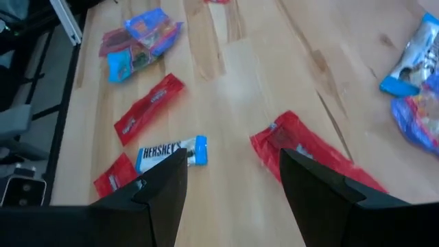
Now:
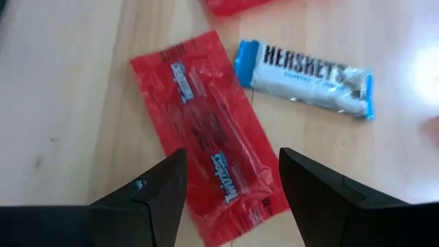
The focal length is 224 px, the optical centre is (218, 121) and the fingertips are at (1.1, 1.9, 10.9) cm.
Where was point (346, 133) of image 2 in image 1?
[193, 177]
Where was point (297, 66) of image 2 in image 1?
[158, 153]
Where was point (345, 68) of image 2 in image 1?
[181, 142]
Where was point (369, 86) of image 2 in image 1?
[197, 145]
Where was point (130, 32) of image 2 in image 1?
[94, 168]
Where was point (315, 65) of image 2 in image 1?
[166, 148]
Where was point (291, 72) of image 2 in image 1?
[155, 157]
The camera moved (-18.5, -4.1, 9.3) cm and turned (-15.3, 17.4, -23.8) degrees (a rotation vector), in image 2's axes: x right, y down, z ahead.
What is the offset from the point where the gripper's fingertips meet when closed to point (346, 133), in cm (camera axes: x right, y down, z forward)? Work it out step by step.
Match in image 1: (193, 177)
Lens distortion: small
Corrected for the turn = (193, 177) rotated by (15.3, -17.4, 23.8) degrees = (112, 89)
Parallax in x = 112 − 346 = -234 px
Pixels from centre = 112 − 218 = -106 px
Depth = (focal length × move right − pixels from centre × move ahead) ÷ parallax = (224 × (-18.5) − (-106) × 9.3) ÷ (-234) = (-4144 − (-985.8)) ÷ (-234) = -3158.2 ÷ (-234) = 13.5 cm
Right of the camera = (x − centre x) × depth ÷ focal length = (346 − 218) × 13.5 ÷ 224 = 7.7 cm
Down from the camera = (y − centre y) × depth ÷ focal length = (133 − 121) × 13.5 ÷ 224 = 0.7 cm
From the fingertips = (right, down, depth) − fingertips = (7.7, 0.7, 13.5) − (1.1, 1.9, 10.9) = (6.6, -1.2, 2.6) cm
Would closing now pinch that exact spot? no
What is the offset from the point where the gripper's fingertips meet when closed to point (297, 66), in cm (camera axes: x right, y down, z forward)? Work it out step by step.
Match in image 1: (158, 153)
Lens distortion: small
Corrected for the turn = (158, 153) rotated by (15.3, -17.4, 23.8) degrees = (80, 47)
Parallax in x = 80 − 297 = -217 px
Pixels from centre = 80 − 218 = -138 px
Depth = (focal length × move right − pixels from centre × move ahead) ÷ parallax = (224 × (-18.5) − (-138) × 9.3) ÷ (-217) = (-4144 − (-1283.4)) ÷ (-217) = -2860.6 ÷ (-217) = 13.2 cm
Right of the camera = (x − centre x) × depth ÷ focal length = (297 − 218) × 13.2 ÷ 224 = 4.7 cm
Down from the camera = (y − centre y) × depth ÷ focal length = (66 − 121) × 13.2 ÷ 224 = -3.2 cm
From the fingertips = (right, down, depth) − fingertips = (4.7, -3.2, 13.2) − (1.1, 1.9, 10.9) = (3.6, -5.1, 2.3) cm
Would closing now pinch that exact spot? no
